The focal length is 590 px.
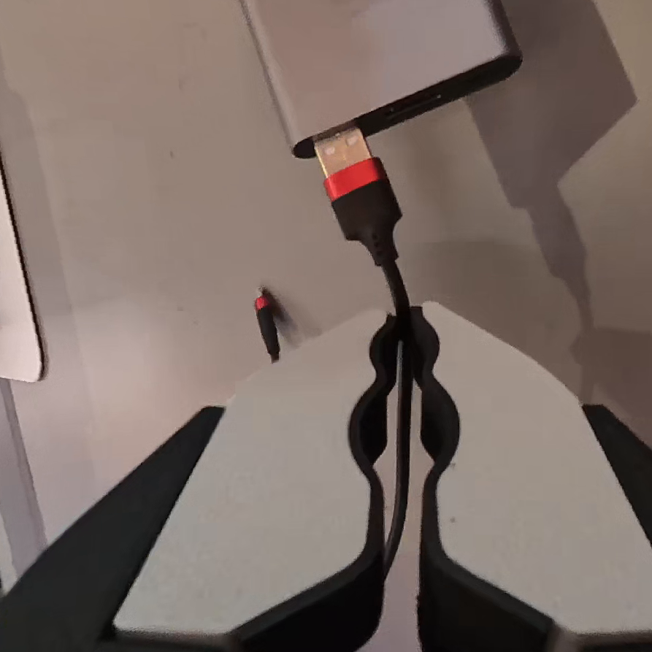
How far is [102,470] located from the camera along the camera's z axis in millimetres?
443

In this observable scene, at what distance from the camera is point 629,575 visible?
0.205ft

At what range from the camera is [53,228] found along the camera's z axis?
42.0 cm

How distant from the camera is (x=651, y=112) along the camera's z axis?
142mm

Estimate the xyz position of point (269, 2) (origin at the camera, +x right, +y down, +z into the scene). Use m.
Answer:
(-0.011, -0.076, 0.148)

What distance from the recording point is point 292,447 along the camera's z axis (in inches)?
3.46

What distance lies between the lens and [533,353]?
0.582ft

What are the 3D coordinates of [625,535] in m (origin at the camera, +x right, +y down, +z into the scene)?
(0.038, 0.026, 0.067)

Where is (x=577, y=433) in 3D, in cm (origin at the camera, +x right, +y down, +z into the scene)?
(3.9, 1.7, 8.4)

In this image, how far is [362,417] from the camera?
0.094m

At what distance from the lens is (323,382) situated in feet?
0.331

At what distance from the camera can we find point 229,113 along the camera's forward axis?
266 mm
